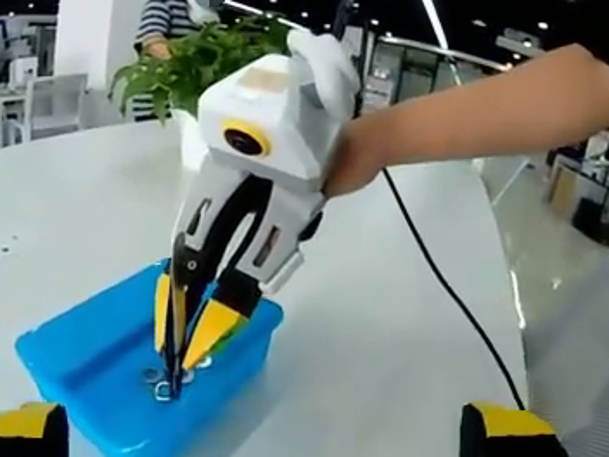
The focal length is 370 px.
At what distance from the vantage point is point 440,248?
0.585 m

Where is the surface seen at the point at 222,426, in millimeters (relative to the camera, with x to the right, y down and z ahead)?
(-54, 137, 221)

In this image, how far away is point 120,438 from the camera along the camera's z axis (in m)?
0.187

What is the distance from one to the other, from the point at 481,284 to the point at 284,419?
1.239ft

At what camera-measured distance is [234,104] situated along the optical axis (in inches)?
6.70

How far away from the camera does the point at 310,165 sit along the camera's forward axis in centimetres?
19.1

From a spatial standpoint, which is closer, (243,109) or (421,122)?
(243,109)

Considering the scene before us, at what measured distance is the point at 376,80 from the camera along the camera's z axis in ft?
20.610

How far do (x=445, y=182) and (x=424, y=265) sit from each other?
660 mm

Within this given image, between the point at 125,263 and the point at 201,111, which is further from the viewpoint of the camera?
the point at 125,263

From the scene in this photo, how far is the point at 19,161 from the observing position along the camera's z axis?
2.106ft

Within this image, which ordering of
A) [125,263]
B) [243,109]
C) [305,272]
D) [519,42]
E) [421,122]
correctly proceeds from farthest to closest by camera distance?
1. [519,42]
2. [305,272]
3. [125,263]
4. [421,122]
5. [243,109]

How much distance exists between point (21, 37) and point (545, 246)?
7409 mm

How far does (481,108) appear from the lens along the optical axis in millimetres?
235

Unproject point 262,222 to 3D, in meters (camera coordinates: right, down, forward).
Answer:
(-0.025, -0.004, 0.218)

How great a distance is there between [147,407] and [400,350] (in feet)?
0.768

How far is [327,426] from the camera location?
0.239 meters

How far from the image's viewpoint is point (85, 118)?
7.395 feet

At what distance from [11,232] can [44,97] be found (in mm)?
2175

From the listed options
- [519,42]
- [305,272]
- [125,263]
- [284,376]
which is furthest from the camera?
[519,42]

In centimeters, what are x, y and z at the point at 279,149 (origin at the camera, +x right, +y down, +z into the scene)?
(-1.2, -4.0, 18.4)

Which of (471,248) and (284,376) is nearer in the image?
(284,376)

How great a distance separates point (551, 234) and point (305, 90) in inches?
186.08
